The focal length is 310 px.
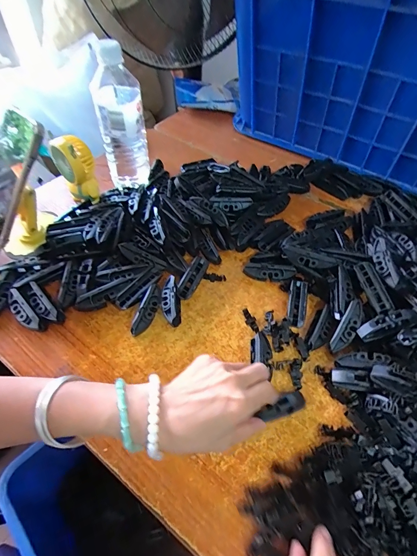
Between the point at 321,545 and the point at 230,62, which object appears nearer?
the point at 321,545

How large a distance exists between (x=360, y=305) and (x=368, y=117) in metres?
0.347

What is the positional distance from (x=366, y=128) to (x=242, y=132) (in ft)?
0.847

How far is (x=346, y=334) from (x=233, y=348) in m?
0.135

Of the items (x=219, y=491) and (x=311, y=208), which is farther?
(x=311, y=208)

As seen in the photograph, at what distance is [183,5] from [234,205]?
48.2 centimetres

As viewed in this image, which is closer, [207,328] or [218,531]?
[218,531]

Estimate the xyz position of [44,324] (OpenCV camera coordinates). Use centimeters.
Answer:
(-20.1, 5.7, 38.2)

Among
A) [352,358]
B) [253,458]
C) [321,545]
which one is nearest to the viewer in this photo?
[321,545]

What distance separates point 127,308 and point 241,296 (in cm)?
15.3

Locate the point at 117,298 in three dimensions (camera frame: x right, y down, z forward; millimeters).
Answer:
(-117, 26, 401)

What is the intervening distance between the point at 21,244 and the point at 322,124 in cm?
56.2

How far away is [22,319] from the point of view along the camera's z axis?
1.247ft

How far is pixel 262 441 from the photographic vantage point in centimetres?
31.7

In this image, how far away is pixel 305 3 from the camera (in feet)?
1.437

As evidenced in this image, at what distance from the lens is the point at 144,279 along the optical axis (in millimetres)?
418

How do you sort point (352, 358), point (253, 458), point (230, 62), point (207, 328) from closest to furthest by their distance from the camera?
point (253, 458), point (352, 358), point (207, 328), point (230, 62)

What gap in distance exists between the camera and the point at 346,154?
600 mm

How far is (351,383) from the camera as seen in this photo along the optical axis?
13.12 inches

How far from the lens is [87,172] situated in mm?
482

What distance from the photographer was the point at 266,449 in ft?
1.026

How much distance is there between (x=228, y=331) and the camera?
0.394 m

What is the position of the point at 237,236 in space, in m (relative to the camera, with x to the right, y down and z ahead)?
(0.045, -0.064, 0.480)
